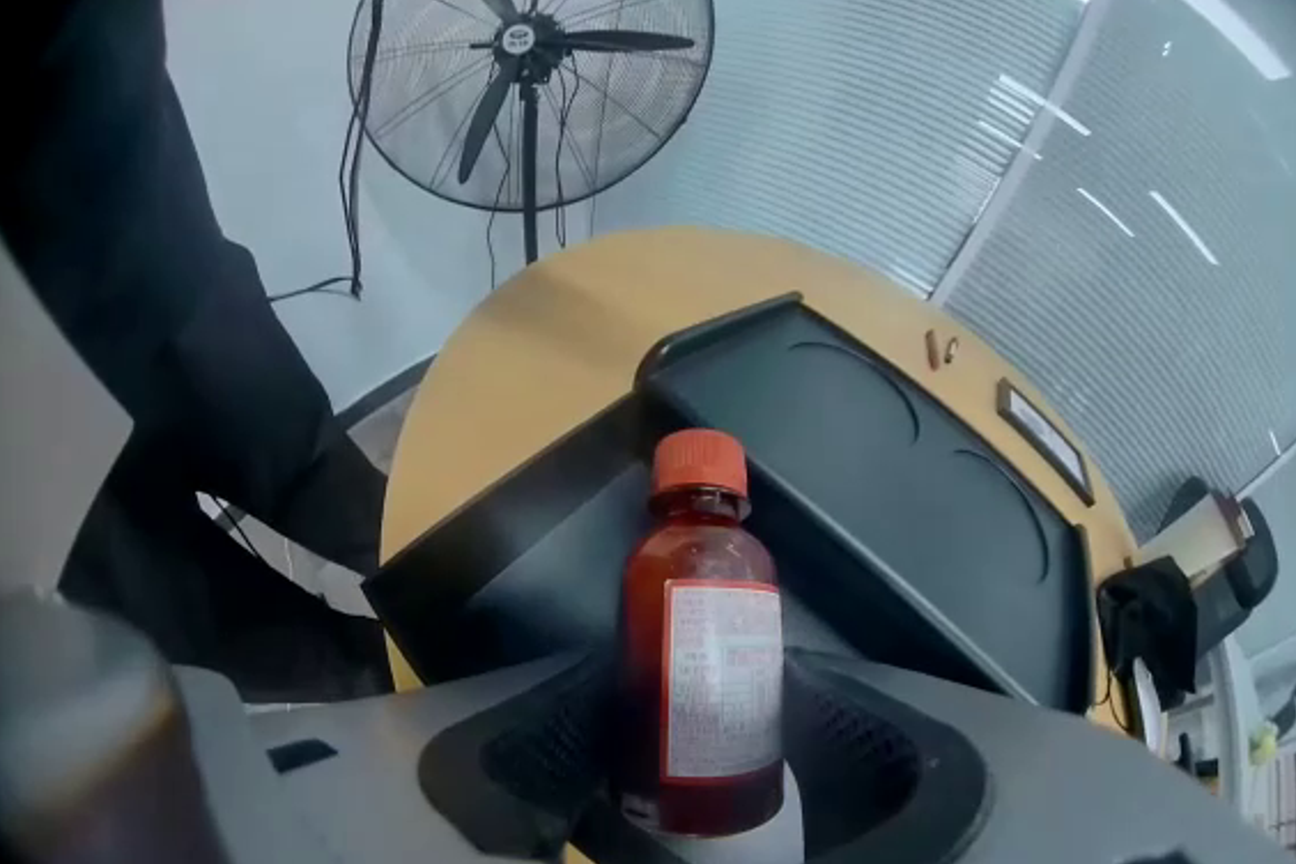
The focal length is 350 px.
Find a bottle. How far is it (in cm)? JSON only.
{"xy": [699, 761], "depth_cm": 6.6}
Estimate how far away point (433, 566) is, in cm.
9.9
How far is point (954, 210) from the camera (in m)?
0.534
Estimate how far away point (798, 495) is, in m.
0.124
